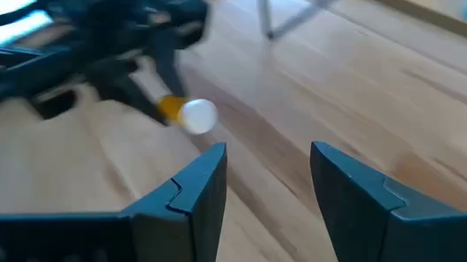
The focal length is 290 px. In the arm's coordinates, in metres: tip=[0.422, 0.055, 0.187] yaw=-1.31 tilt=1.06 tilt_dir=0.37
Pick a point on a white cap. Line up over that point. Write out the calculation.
White cap: at (198, 111)
Where the gripper would land: (297, 258)
Error right in the image: about -0.063 m
Error up in the image: about 0.082 m
Image right, in the arm's axes = (cos(yaw), sin(yaw)) = (cos(-1.31), sin(-1.31)) = (0.258, -0.966)
Image up, in the arm's axes = (-sin(yaw), cos(yaw)) = (0.966, 0.258)
Move = error right * image right + error up * image up = -0.063 * (0.258, -0.966) + 0.082 * (0.966, 0.258) = (0.063, 0.082) m
Target = tip + move = (0.422, 0.055) + (0.063, 0.082) = (0.485, 0.137) m
Length of the move = sqrt(0.063^2 + 0.082^2) = 0.103 m
Lined up before moving (within 0.02 m)? 0.103 >= 0.02, so no
